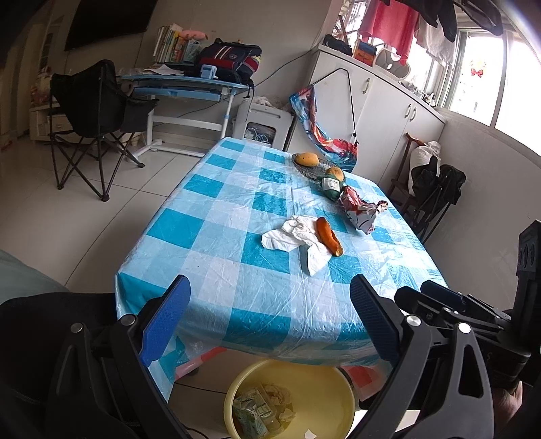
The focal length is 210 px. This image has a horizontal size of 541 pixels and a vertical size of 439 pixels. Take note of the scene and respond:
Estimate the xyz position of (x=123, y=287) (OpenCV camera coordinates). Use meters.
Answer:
(-0.133, 0.062, 0.149)

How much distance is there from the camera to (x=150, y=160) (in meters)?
1.217

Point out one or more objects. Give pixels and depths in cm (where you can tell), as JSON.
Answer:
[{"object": "plastic tablecloth", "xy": [237, 270], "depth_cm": 20.3}, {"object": "windows", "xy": [480, 64]}]

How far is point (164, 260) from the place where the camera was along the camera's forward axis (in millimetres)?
183

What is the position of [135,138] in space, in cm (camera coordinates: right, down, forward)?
(-102.8, -62.0, 127.2)

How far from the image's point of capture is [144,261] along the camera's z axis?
0.172 metres

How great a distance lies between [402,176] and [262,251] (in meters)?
1.595

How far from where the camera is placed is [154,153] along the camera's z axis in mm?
1298

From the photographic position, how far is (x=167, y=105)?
1.285 m

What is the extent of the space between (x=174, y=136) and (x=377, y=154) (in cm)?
157.8

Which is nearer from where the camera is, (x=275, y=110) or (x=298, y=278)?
(x=298, y=278)

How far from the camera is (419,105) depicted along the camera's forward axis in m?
1.080

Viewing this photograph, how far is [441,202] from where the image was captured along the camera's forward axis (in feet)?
3.108

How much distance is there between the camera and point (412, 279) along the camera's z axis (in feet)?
0.869

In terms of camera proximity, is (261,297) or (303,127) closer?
(261,297)

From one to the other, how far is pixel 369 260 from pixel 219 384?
0.471 meters

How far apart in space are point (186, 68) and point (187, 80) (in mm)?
302

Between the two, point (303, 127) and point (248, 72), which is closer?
point (248, 72)
